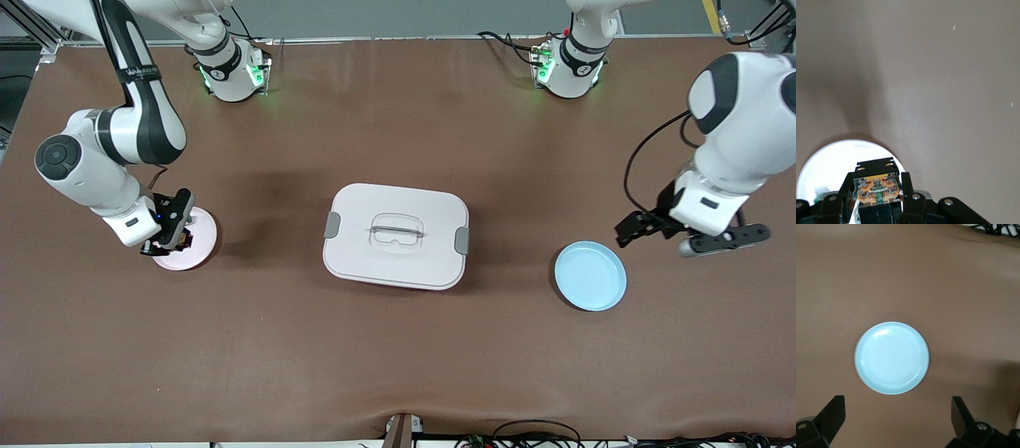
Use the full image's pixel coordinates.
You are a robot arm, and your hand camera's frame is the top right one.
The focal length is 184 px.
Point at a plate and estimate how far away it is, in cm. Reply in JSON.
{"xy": [828, 166], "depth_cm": 30.4}
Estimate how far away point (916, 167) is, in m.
0.324
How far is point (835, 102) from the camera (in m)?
0.302
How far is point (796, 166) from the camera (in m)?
0.309
